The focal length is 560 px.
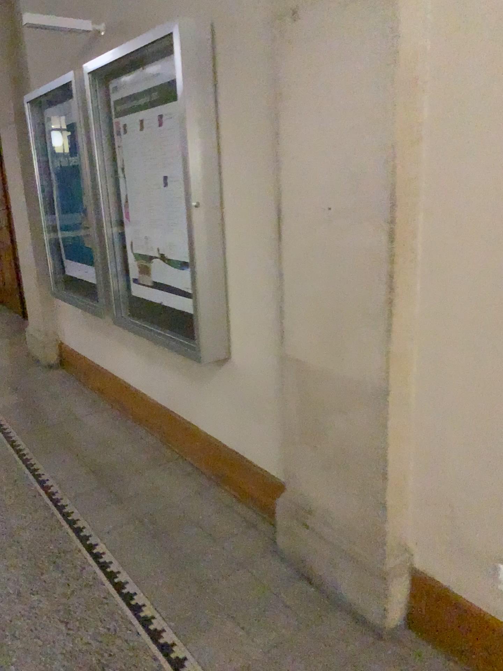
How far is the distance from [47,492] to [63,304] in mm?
2134

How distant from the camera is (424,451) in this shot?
183 cm

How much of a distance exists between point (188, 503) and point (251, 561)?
549 mm

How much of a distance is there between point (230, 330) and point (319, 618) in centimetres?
129

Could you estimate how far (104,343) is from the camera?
13.6ft

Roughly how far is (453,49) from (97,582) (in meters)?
2.25

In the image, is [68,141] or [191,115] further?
[68,141]

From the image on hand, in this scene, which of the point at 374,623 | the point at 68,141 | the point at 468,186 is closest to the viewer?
the point at 468,186

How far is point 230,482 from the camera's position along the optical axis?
9.37 ft

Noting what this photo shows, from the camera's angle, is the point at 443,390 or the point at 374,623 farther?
the point at 374,623

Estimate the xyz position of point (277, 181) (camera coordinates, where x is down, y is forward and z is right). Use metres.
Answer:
(-0.57, 2.17, 0.11)

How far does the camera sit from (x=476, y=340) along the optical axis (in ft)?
5.24

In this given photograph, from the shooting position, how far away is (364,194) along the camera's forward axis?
168 centimetres

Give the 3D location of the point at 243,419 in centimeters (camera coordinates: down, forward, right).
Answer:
(45, 273, -3)

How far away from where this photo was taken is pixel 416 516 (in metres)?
1.89

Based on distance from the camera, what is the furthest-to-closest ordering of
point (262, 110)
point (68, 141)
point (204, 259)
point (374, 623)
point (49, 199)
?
point (49, 199) → point (68, 141) → point (204, 259) → point (262, 110) → point (374, 623)

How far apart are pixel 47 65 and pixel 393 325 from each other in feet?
12.0

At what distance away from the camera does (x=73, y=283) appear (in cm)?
429

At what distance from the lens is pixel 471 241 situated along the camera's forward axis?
1.55 metres

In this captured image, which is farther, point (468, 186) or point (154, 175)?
point (154, 175)

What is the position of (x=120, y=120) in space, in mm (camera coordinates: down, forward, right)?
(-1129, 3023, -707)

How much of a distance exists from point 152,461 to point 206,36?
2.22 metres

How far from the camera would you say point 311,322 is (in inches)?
78.1
